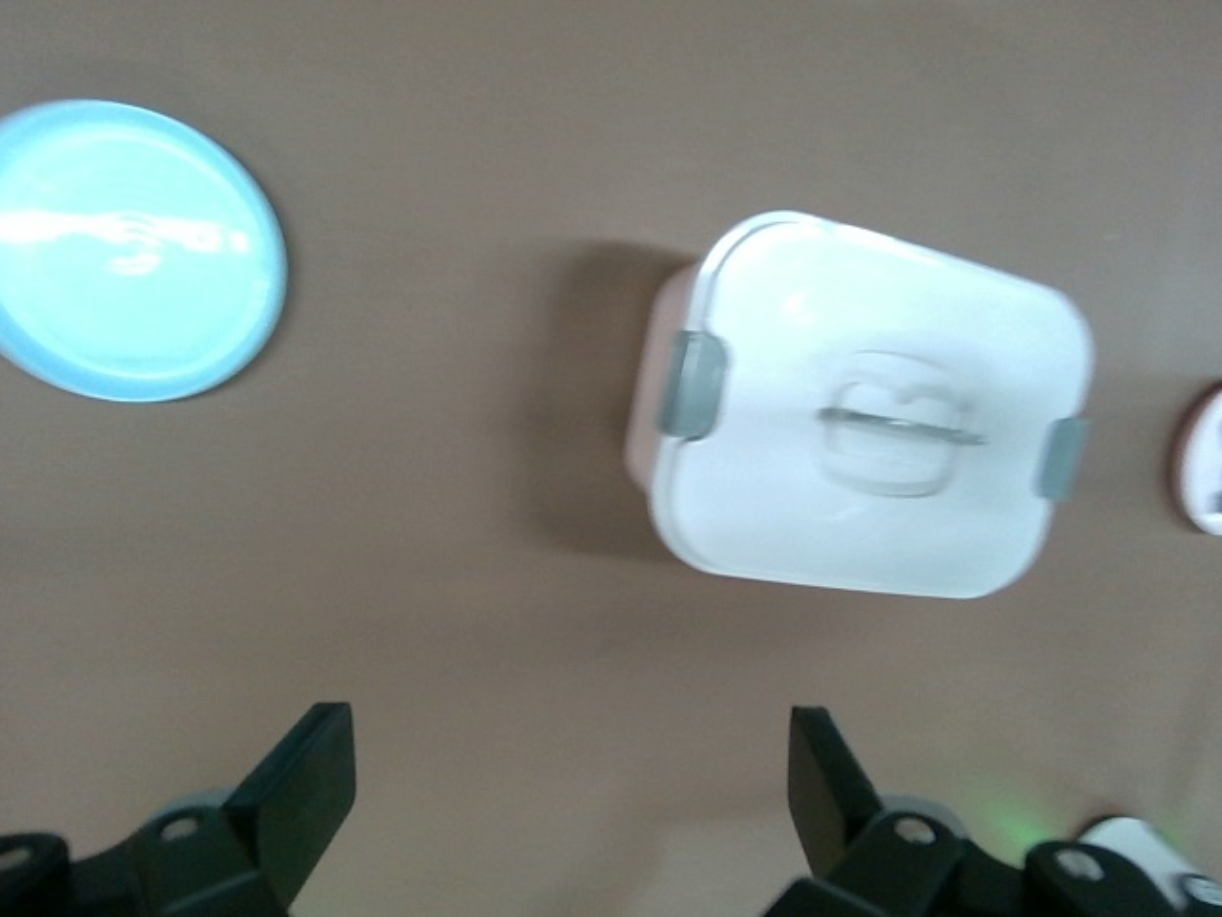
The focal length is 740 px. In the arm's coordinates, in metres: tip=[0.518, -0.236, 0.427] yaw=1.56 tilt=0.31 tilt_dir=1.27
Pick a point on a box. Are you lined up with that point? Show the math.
Box: pixel (867, 411)
Going straight down, the gripper lands at: (439, 457)
Offset right in the picture ≈ 0.278 m
Offset up in the picture ≈ 0.035 m
Picture right, in the arm's axes = (cos(yaw), sin(yaw)) = (cos(1.56), sin(1.56)) = (0.011, 1.000)
Picture up, in the arm's axes = (-sin(yaw), cos(yaw)) = (-1.000, 0.011)
Move = offset right × picture right + offset up × picture up = 0.278 × (0.011, 1.000) + 0.035 × (-1.000, 0.011) = (-0.032, 0.278) m
New position = tip + move = (0.518, -0.236) + (-0.032, 0.278) = (0.486, 0.042) m
Length of the move = √((-0.032)² + 0.278²) = 0.280 m
Lined up (within 0.02 m)? 0.280 ≥ 0.02, so no
